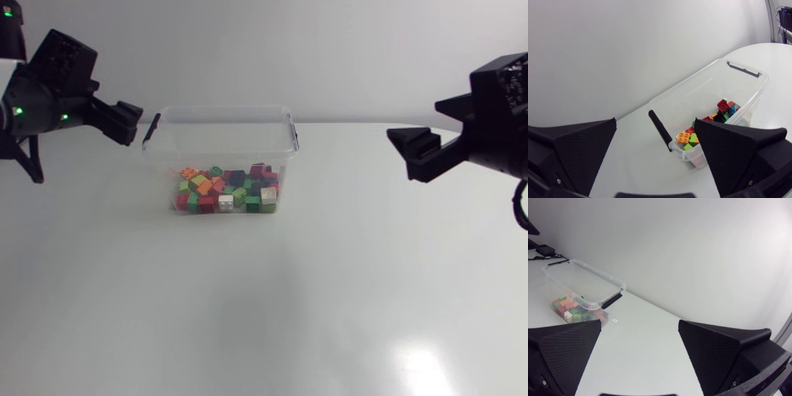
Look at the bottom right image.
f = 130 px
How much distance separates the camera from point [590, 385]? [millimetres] about 232 mm
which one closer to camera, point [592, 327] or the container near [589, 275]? point [592, 327]
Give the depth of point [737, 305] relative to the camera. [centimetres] about 61.3 cm
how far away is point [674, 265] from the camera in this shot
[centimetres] about 62.7 cm
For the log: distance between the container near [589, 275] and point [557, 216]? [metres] about 0.912 m
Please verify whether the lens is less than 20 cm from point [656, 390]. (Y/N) N
